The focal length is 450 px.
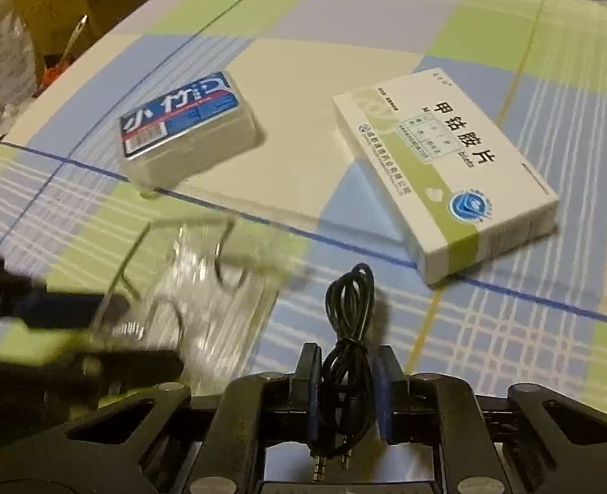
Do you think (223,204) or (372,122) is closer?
(372,122)

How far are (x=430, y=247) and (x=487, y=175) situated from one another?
0.05 m

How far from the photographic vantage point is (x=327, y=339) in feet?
0.64

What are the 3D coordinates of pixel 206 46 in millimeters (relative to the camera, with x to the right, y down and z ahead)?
(-88, -175, 369)

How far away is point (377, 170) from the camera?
0.21m

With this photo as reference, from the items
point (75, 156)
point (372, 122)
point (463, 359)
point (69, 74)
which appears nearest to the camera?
point (463, 359)

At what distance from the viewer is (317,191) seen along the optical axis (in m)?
0.24

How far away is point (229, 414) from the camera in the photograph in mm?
79

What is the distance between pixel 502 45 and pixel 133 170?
0.27 metres

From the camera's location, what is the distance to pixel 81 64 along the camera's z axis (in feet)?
1.34

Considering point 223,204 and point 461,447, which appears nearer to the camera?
point 461,447

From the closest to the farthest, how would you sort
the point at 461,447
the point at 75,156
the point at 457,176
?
1. the point at 461,447
2. the point at 457,176
3. the point at 75,156

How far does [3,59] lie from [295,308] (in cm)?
106.2

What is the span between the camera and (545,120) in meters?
0.24

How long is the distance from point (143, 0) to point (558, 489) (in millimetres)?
1325

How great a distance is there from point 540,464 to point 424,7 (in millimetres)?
381

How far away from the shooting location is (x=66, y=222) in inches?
10.80

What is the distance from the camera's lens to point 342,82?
0.30 meters

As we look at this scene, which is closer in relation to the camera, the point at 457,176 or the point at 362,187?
the point at 457,176

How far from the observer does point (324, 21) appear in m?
0.36

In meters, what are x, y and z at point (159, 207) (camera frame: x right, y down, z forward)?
(-0.087, -0.023, 0.264)

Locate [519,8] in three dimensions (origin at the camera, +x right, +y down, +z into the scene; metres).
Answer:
(0.185, -0.210, 0.328)

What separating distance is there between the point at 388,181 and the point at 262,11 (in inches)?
10.93
